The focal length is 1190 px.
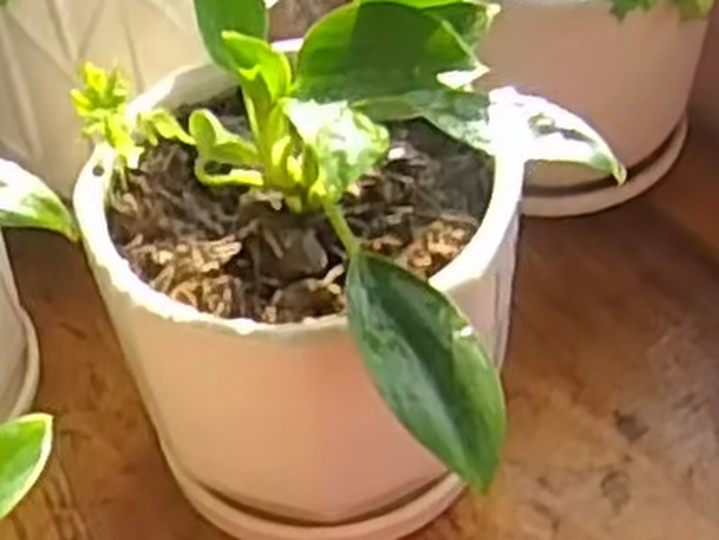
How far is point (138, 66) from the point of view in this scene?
0.460 meters

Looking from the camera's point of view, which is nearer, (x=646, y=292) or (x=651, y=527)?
(x=651, y=527)

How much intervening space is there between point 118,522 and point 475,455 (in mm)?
184

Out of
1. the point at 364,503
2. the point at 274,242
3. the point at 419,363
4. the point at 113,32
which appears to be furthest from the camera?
the point at 113,32

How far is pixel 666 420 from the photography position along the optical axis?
1.469 ft

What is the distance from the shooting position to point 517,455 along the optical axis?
0.445 m

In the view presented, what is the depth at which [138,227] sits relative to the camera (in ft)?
1.233

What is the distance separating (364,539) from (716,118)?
258 millimetres

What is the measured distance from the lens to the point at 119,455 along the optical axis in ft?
1.500

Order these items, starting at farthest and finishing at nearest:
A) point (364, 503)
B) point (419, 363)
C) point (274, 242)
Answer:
point (364, 503) → point (274, 242) → point (419, 363)

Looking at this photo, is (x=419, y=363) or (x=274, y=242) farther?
(x=274, y=242)

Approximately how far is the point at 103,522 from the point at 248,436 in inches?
3.57

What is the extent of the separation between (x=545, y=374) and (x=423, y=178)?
121 millimetres

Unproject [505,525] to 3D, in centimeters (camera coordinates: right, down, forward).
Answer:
(5.2, 9.0, 42.2)

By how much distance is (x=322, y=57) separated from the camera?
0.350m

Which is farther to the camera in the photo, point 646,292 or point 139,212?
point 646,292

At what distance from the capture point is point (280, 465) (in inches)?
15.20

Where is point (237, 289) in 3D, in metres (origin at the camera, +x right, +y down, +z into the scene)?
(-0.037, 0.006, 0.359)

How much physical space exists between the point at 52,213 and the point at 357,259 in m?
0.097

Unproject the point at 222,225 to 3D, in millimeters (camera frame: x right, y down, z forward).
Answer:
(-45, -15, 388)

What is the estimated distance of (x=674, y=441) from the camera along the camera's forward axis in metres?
0.441

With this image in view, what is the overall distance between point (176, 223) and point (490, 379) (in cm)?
12.7

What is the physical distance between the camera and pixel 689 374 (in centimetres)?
46.0
